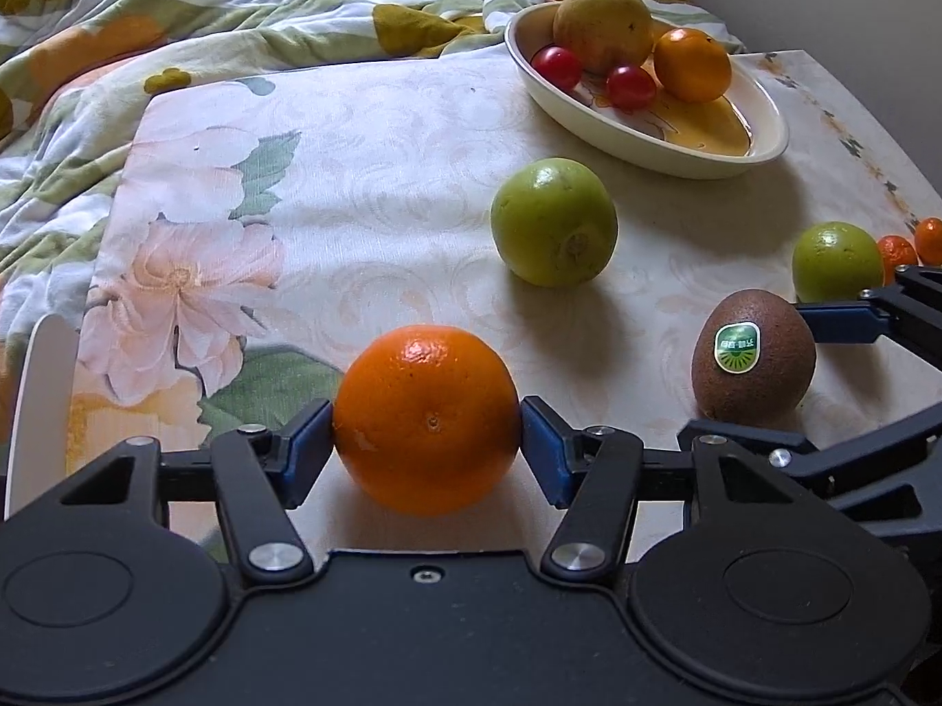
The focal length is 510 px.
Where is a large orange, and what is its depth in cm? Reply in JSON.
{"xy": [427, 403], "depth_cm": 12.6}
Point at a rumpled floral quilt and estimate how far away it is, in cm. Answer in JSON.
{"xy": [48, 101], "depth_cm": 56.9}
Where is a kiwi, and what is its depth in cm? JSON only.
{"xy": [754, 356], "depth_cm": 15.5}
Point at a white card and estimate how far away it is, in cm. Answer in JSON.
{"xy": [42, 403], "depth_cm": 13.8}
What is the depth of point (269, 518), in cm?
7.1
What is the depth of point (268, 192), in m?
0.237
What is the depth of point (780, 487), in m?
0.071
